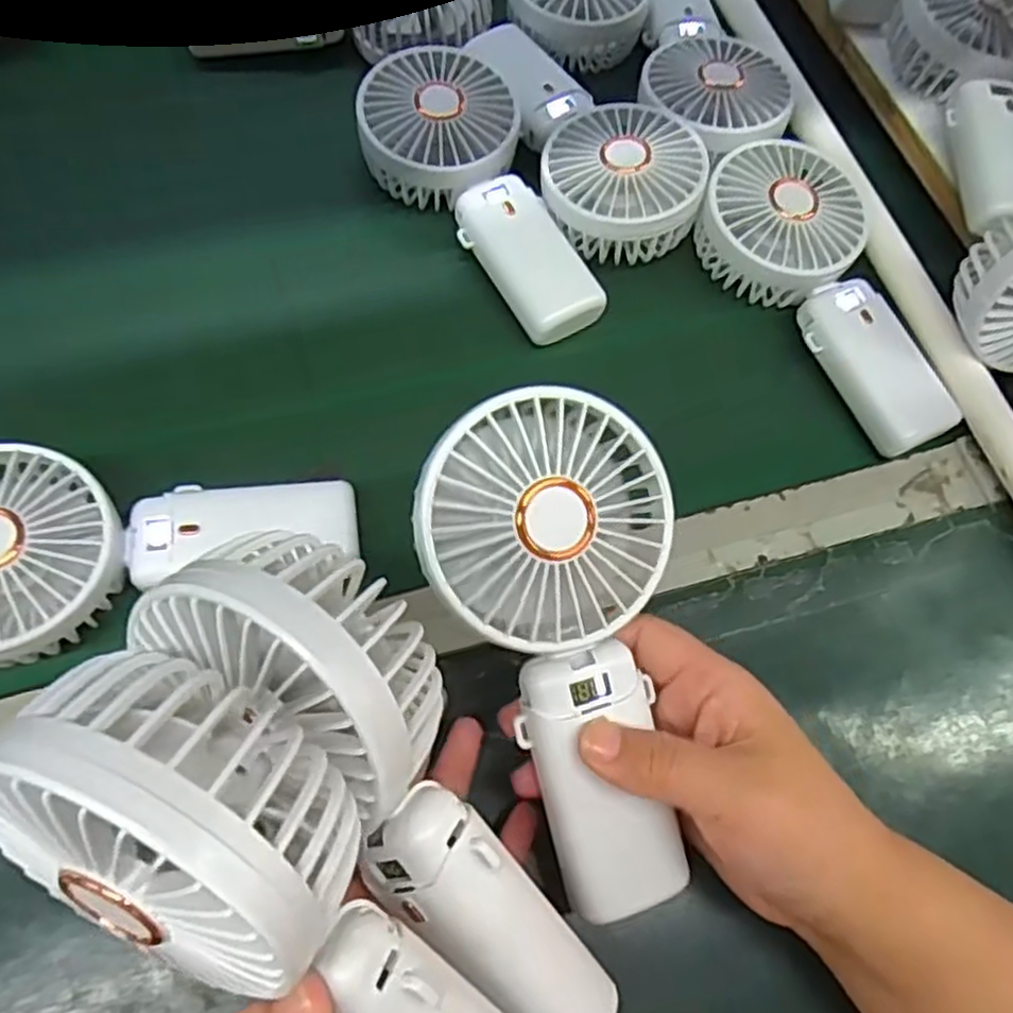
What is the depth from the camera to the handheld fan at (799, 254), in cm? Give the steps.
Opposite edges: (716, 165), (960, 421)
True size across the view ≈ 19.1 cm
Apparent size = √((960 - 716)² + (421 - 165)²) = 354 px
Focal length ≈ 780 px
Distance = focal length × true size / apparent size = 780 × 19.1 / 354 = 42.1 cm
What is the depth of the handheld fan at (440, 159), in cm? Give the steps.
Opposite edges: (402, 49), (543, 345)
True size across the view ≈ 18.1 cm
Apparent size = √((543 - 402)² + (345 - 49)²) = 328 px
Distance = focal length × true size / apparent size = 780 × 18.1 / 328 = 43.0 cm
